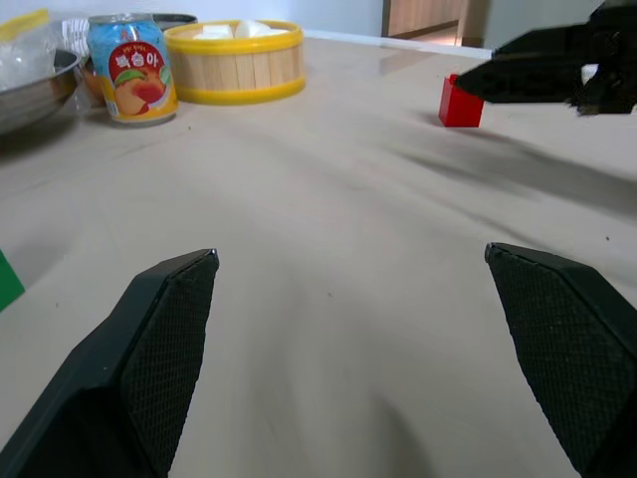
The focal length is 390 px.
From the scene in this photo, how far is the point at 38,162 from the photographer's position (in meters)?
0.304

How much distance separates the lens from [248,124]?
36.9 cm

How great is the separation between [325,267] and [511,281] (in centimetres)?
11.2

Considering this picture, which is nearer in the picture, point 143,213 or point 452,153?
point 143,213

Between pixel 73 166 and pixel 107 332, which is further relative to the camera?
pixel 73 166

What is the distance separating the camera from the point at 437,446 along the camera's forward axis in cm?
12.2

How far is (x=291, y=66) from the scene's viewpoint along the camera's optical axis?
0.417 m

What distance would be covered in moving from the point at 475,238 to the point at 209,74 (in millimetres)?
312

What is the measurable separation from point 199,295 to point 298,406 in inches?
2.69

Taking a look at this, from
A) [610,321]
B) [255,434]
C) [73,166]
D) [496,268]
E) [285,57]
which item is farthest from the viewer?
[285,57]

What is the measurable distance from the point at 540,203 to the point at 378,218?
10.2cm

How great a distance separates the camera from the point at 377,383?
0.467 feet

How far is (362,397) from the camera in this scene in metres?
0.138

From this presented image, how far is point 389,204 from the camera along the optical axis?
24.2 cm

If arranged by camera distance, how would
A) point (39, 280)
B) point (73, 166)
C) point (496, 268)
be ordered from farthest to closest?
1. point (73, 166)
2. point (39, 280)
3. point (496, 268)

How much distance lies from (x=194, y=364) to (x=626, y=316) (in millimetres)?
81

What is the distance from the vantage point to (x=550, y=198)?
241 mm

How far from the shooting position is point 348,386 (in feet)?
0.464

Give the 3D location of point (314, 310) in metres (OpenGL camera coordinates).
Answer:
(-0.002, -0.031, -0.172)

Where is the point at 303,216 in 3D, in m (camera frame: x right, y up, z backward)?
(-0.009, 0.014, -0.234)

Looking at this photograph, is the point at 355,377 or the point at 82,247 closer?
the point at 355,377

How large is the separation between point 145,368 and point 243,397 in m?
0.083

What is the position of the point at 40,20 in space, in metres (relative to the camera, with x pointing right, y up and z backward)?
(-0.251, 0.199, -0.349)
